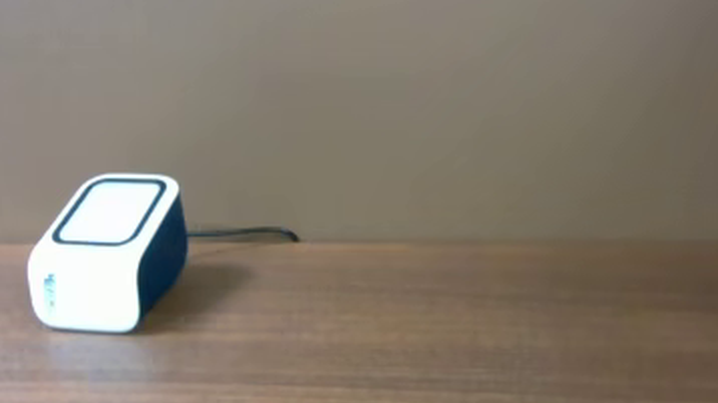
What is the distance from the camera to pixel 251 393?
41.9 centimetres

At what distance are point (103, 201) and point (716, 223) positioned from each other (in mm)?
554

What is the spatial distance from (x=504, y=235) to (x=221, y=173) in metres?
0.279

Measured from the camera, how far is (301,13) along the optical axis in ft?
1.889

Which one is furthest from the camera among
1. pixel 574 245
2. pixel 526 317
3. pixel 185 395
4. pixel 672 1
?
pixel 574 245

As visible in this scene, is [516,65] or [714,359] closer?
[714,359]

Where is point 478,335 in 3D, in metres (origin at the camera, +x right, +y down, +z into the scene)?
(0.088, 0.099, 0.470)

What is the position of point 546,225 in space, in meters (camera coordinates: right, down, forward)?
(0.182, 0.023, 0.620)

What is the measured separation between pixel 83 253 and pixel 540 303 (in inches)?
13.90

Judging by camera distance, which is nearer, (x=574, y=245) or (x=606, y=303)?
(x=606, y=303)

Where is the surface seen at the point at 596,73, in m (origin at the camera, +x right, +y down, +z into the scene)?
(0.208, -0.112, 0.566)

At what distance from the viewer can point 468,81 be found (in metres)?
0.581

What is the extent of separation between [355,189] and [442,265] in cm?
11.3

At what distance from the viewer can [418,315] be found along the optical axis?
503 millimetres

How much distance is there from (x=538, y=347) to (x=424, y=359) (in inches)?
3.28

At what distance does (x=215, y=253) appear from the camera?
0.628 m

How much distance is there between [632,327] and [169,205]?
0.374 meters

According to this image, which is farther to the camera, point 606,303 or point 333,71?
point 333,71

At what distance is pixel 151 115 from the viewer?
623 millimetres

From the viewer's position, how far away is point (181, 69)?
1.983 ft

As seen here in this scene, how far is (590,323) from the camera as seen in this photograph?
477 millimetres

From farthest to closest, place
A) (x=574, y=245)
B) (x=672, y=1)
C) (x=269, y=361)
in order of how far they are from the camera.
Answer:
(x=574, y=245) → (x=672, y=1) → (x=269, y=361)

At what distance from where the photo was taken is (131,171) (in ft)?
2.116
